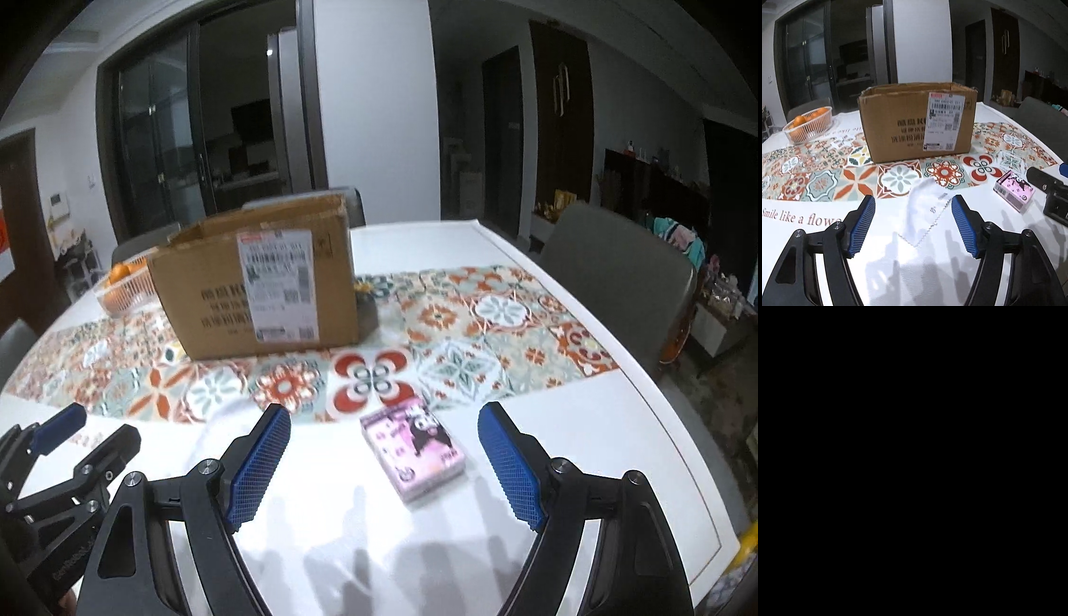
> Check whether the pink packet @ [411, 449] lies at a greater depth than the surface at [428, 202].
nope
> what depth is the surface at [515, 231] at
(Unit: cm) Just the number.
271.4
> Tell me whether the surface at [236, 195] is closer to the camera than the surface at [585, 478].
nope
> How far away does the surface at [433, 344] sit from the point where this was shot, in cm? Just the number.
33.0
